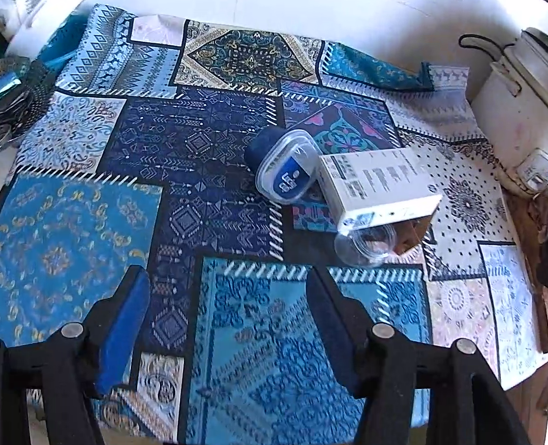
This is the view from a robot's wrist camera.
For this image, determine the depth of the patterned blue cloth at (46,252). Roughly is fine.
Answer: 23 centimeters.
Checking: how far is the blue-labelled tub from my camera right now? Roughly is fine.
Answer: 29 centimeters.
